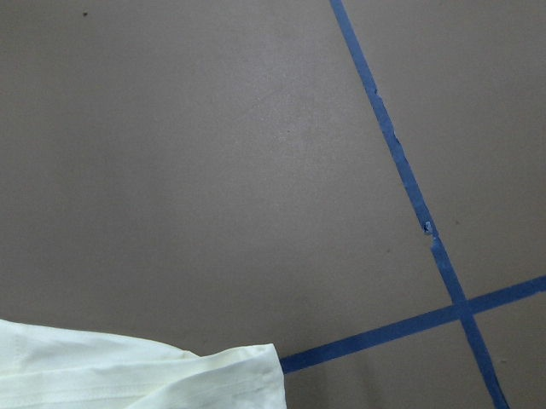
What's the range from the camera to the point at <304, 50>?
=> approx. 33.0 centimetres
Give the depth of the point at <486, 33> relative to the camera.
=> approx. 33.4 centimetres
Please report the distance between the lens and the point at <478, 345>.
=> approx. 26.0 centimetres
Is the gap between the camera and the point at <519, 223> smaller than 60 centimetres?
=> yes
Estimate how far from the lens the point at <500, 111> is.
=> approx. 31.2 centimetres
